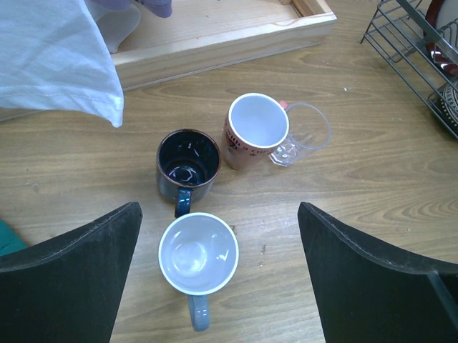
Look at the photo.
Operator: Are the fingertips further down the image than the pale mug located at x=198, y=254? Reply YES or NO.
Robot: NO.
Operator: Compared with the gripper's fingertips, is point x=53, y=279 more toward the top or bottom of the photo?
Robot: Bottom.
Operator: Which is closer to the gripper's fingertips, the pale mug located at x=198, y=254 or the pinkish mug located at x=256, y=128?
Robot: The pale mug.
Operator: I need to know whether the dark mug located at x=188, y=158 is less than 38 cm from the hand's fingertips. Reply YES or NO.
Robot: YES.
